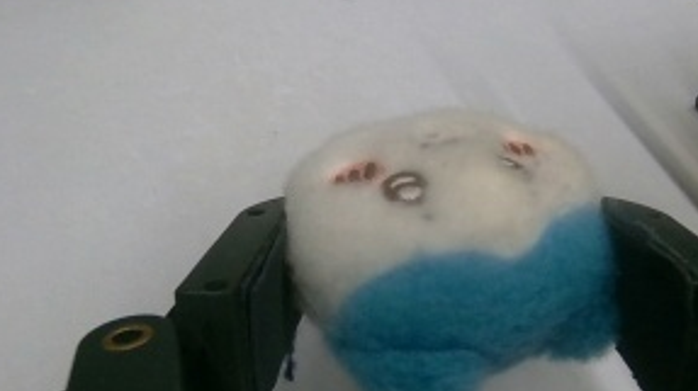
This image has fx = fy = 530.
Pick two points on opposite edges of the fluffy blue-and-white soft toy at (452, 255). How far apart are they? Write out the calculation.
Real size: about 5.2 cm
Endpoints: (306, 304), (596, 207)
Size in the image = sqrt((596 - 306)^2 + (304 - 207)^2) = 306 px
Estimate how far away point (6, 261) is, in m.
0.127
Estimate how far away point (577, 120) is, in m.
0.217
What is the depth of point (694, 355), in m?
0.073
